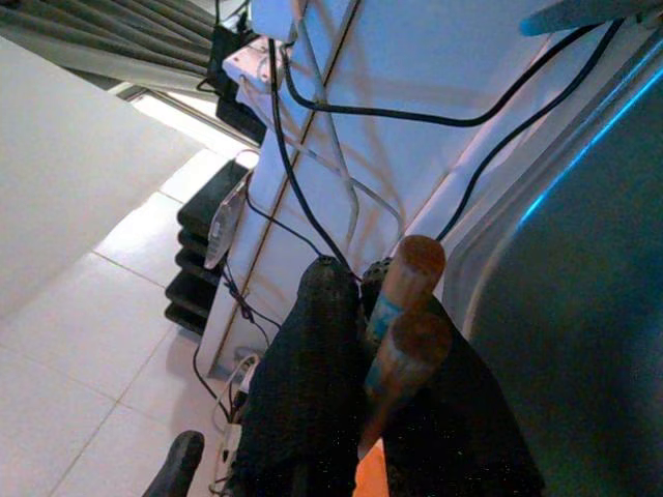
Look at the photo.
Q: How far off is the point at (13, 458) from whoever took this picture?
A: About 74.3 cm
Q: Estimate the true distance between the point at (431, 229) and the point at (239, 27).
A: About 32.1 cm
Q: Estimate the distance between the camera and the point at (413, 103).
A: About 40.0 cm
